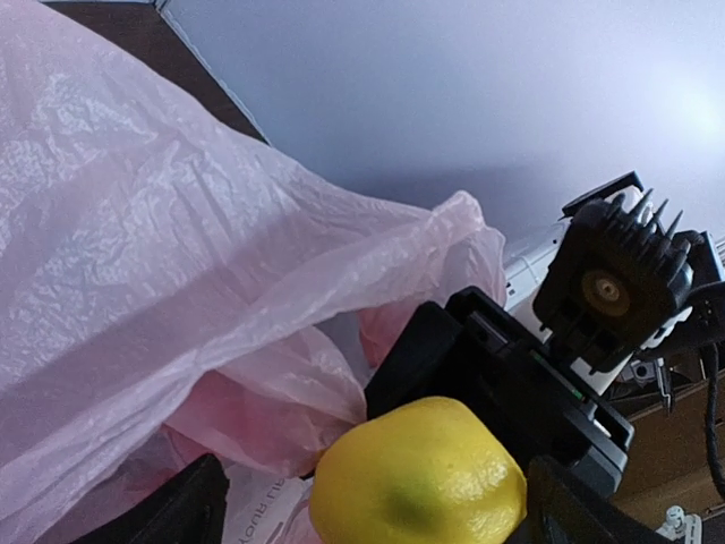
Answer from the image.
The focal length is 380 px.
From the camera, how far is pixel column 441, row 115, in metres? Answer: 0.559 metres
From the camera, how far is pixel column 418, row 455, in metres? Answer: 0.086 metres
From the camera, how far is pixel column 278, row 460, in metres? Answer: 0.113 metres
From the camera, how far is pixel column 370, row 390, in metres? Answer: 0.126 metres
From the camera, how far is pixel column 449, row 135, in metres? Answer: 0.572 metres
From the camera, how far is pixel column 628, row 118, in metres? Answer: 0.470 metres
